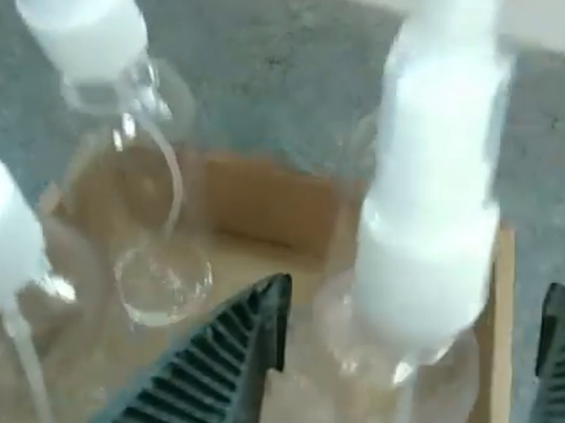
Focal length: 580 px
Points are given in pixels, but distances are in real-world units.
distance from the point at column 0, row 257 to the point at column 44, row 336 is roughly 2.5 cm
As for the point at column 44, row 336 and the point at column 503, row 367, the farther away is the point at column 503, row 367.
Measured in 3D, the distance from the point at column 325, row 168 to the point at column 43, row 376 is 15.8 cm.
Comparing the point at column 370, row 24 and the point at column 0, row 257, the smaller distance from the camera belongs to the point at column 0, row 257.
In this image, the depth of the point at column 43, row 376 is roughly 13.0 cm.
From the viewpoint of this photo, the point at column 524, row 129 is 28.2 cm away.
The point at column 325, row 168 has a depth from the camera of 26.3 cm.
